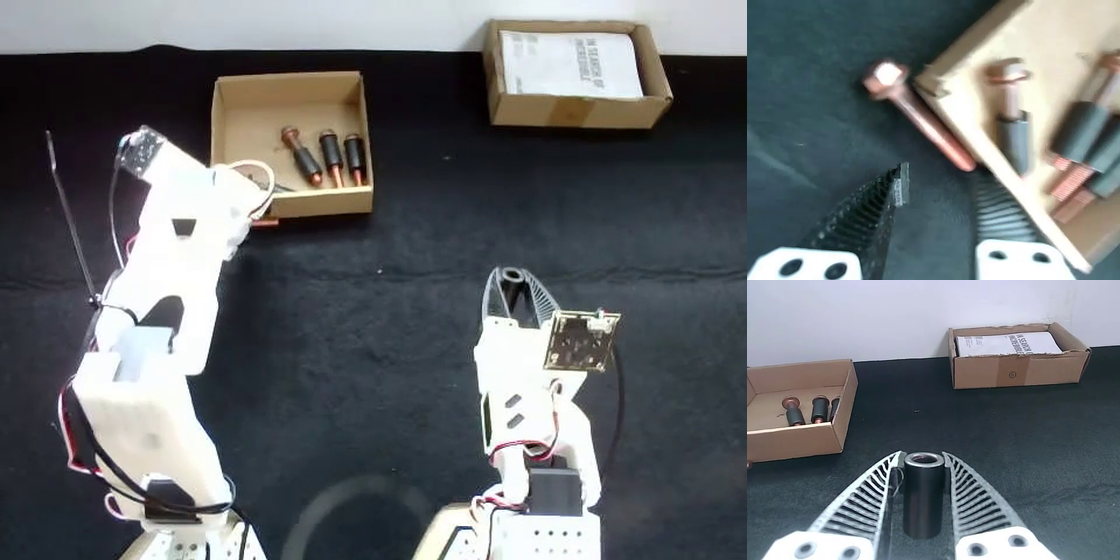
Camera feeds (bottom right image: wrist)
depth reading for the spot at pixel (x=773, y=367) (cm) = 38.9
the spot at pixel (x=892, y=340) depth (cm) = 46.2
viewer distance to the spot at pixel (x=1084, y=507) (cm) = 23.4
far object the spot at pixel (x=900, y=525) vs the spot at pixel (x=954, y=429) = spot at pixel (x=954, y=429)
the spot at pixel (x=954, y=429) to the spot at pixel (x=773, y=367) dist (cm) = 28.1
